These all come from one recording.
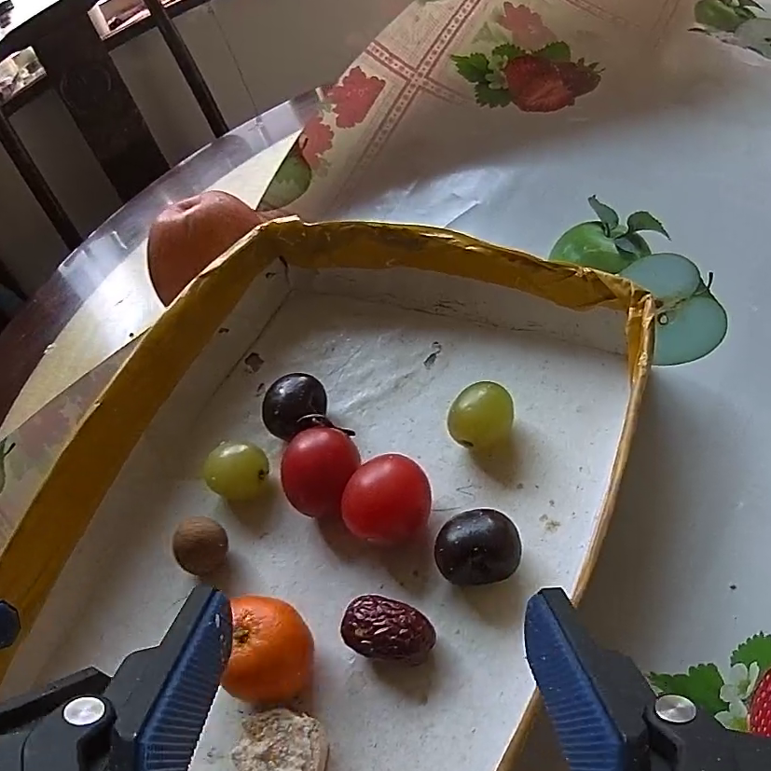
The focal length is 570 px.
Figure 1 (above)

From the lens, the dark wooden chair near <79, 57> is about 75.5 centimeters away.
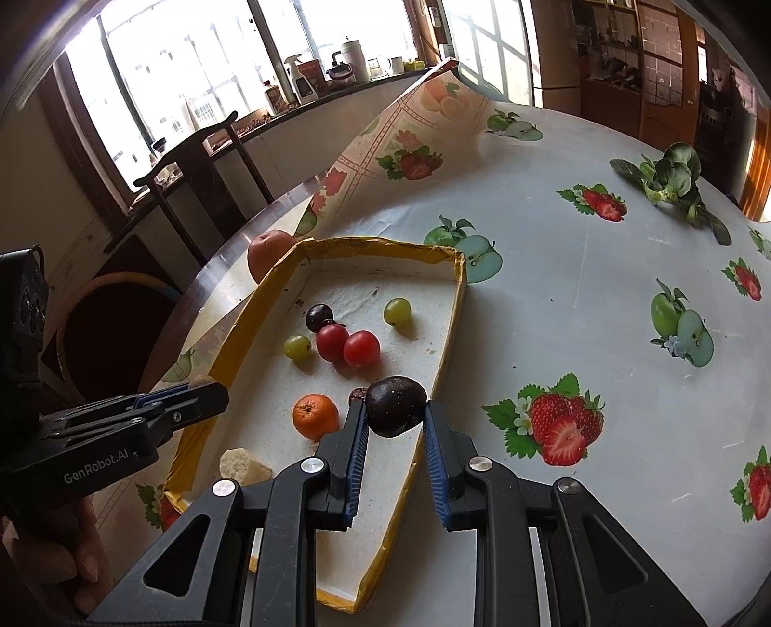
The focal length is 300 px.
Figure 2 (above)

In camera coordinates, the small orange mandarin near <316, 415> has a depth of 20.1 centimeters.
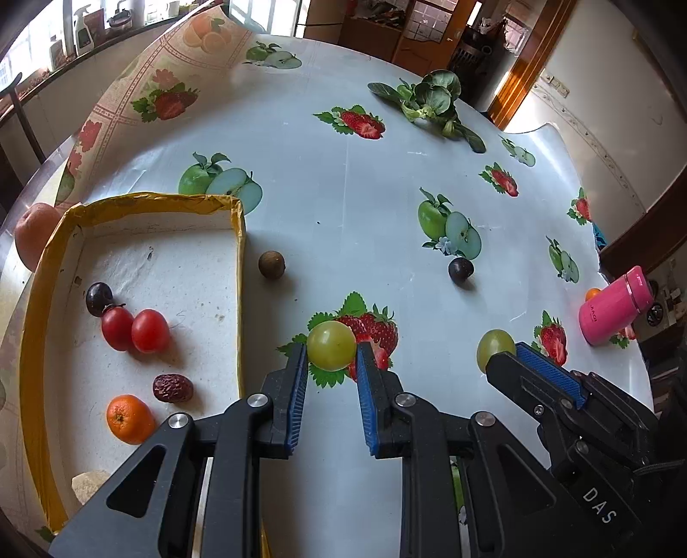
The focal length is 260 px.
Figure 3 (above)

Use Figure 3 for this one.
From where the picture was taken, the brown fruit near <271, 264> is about 19.5 centimeters away.
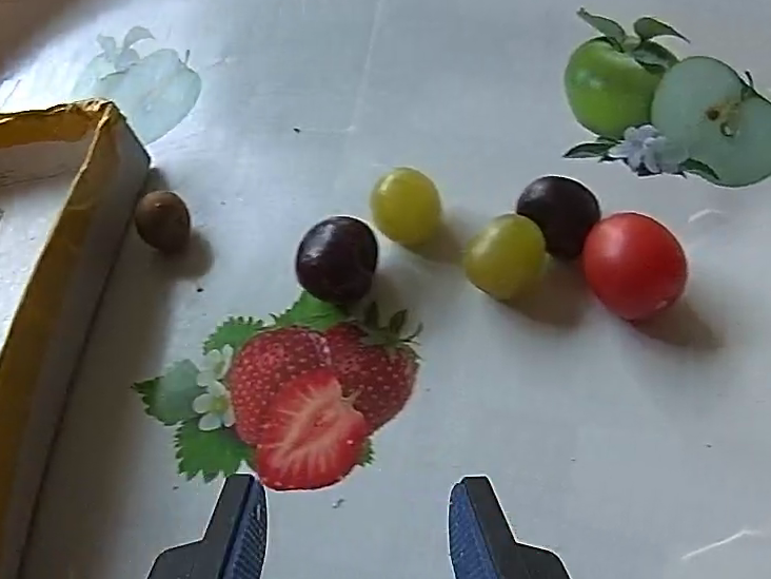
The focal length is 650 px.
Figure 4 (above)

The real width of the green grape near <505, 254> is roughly 2.6 centimeters.
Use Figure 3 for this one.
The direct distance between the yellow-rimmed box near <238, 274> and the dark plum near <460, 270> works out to 20.0 centimeters.
